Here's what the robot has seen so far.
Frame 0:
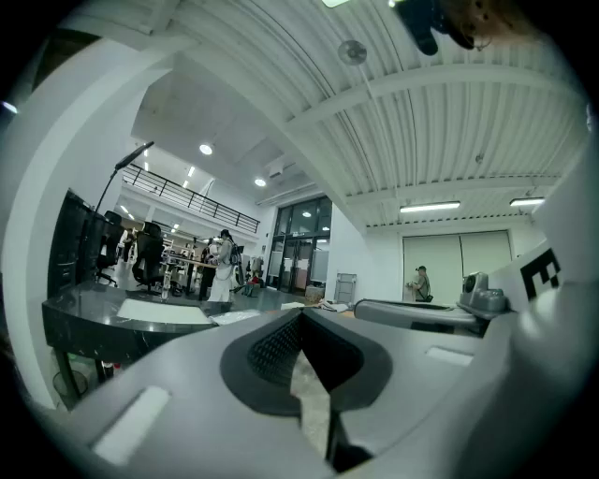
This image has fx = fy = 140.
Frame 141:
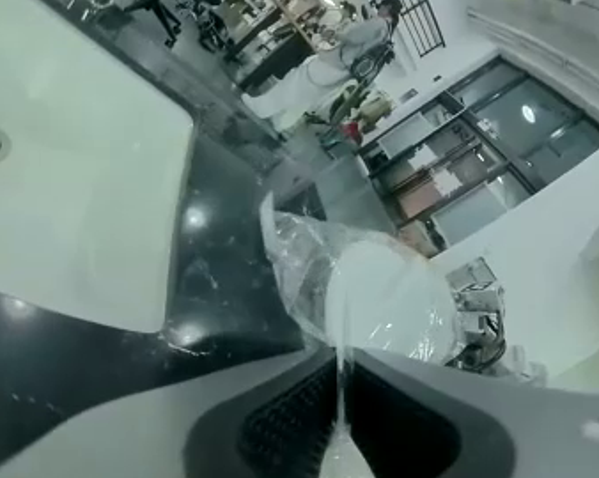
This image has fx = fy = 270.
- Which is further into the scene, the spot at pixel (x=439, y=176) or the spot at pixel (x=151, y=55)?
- The spot at pixel (x=439, y=176).
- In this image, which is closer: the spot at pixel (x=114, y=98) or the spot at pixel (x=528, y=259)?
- The spot at pixel (x=114, y=98).
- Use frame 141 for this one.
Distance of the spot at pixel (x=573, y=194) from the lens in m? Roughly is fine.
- ~2.7m.
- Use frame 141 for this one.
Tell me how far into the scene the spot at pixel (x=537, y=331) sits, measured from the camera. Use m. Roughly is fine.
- ~2.6m.
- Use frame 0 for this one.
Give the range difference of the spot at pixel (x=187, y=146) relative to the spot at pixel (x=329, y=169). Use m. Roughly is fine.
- ~2.5m.
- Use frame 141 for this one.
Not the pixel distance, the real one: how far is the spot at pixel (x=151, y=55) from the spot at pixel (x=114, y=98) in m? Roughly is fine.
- ~0.1m.
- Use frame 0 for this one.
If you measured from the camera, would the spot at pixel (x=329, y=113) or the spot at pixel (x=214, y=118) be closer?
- The spot at pixel (x=329, y=113).
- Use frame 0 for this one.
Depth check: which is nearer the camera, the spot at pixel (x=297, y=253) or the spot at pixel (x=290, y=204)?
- The spot at pixel (x=297, y=253).
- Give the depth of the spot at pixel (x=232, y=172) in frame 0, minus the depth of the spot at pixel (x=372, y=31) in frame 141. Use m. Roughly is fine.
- 4.7m.
